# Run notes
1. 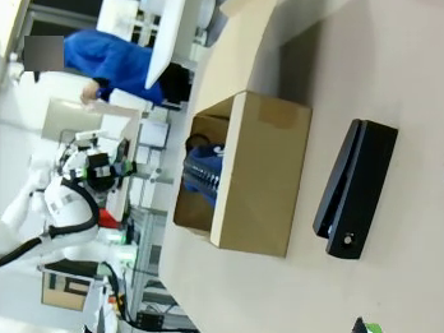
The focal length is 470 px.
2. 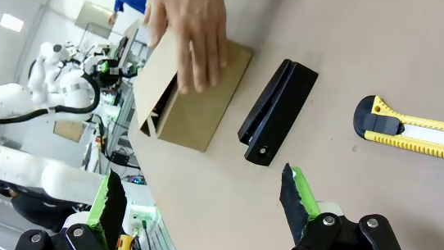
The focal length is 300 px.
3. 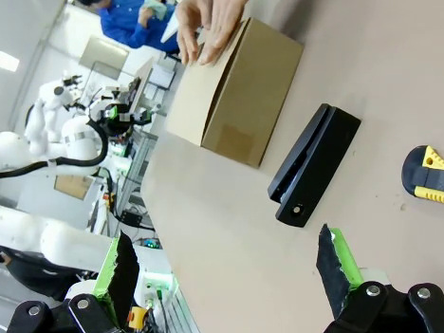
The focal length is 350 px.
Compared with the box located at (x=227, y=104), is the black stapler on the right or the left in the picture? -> right
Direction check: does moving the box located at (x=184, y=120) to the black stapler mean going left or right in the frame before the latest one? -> right
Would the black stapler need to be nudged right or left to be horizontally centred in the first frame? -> left
